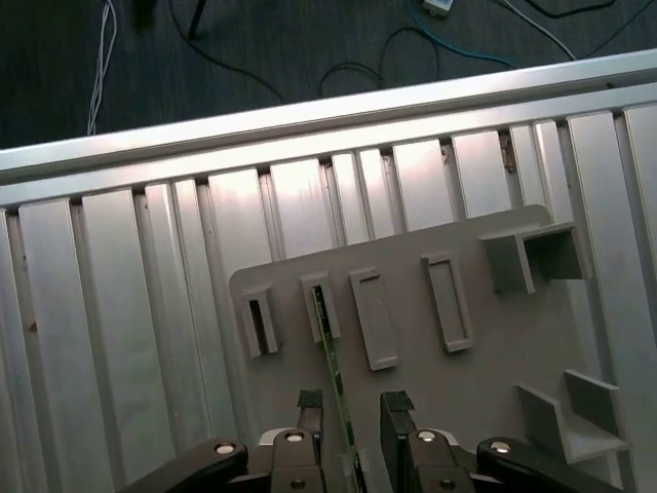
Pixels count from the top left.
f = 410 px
Input: Kindly provide the distance between the grey fixture at (x=462, y=411) and the ram at (x=332, y=354).
A: 3.6 inches B: 5.3 inches C: 2.4 inches D: 7.9 inches
Output: A
Input: Check whether the distance from the camera to the grey fixture at (x=462, y=411) is below 12 inches.
A: Yes B: No
Output: A
Input: Say which is nearer to the lens: the ram at (x=332, y=354) or point (x=44, y=129).
A: the ram at (x=332, y=354) B: point (x=44, y=129)
Output: A
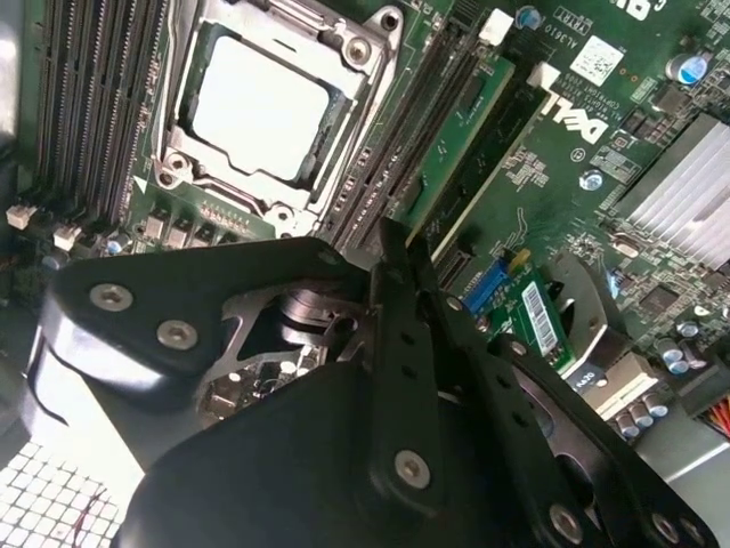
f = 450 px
Input: Kindly provide the distance between the ram at (x=468, y=142) and point (x=671, y=41).
A: 2.8 inches B: 1.4 inches
Output: A
Input: Check whether the distance from the camera to the ram at (x=468, y=142) is below 10 inches.
A: Yes B: No
Output: A
Input: Say which is nearer to the lens: point (x=59, y=469) or point (x=671, y=41).
A: point (x=59, y=469) B: point (x=671, y=41)
Output: B
